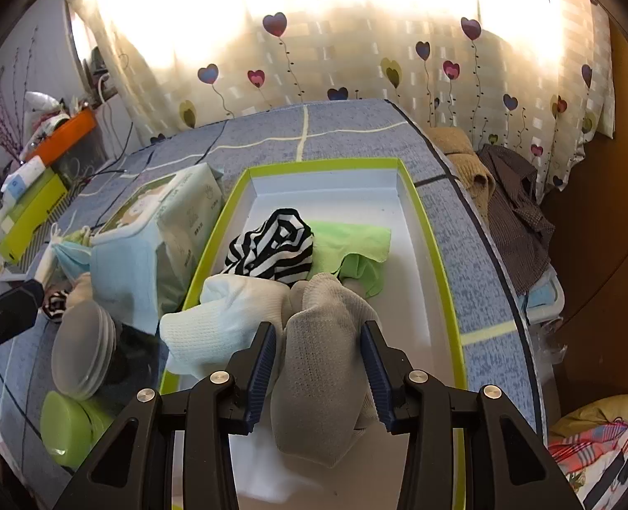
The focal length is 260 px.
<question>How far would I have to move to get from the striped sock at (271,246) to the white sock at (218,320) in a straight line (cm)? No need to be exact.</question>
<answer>approx 6 cm</answer>
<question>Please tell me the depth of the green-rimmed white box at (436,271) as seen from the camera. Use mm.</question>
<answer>Roughly 140 mm.</answer>
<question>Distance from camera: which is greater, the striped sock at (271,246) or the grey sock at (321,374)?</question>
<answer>The striped sock is farther.</answer>
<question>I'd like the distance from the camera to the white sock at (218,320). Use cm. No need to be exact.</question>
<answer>12 cm from the camera.</answer>
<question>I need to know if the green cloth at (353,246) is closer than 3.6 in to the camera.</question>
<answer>no</answer>
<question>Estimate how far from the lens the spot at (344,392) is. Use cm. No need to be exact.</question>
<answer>Close to 10 cm.</answer>
